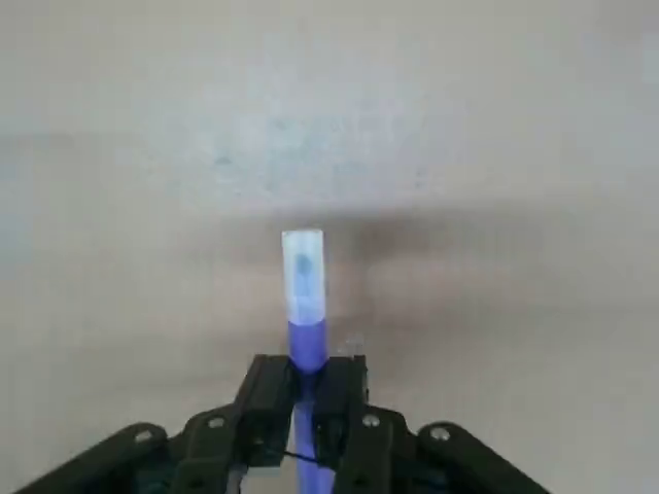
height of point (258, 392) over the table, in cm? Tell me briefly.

Measured up from the table, point (258, 392) is at 12.8 centimetres.

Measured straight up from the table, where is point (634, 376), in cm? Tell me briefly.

Measured up from the table, point (634, 376) is at 0.0 centimetres.

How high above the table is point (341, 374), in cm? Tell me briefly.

Relative to the table, the height of point (341, 374) is 11.5 centimetres.

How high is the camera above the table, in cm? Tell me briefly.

The lens's height over the table is 23.7 centimetres.

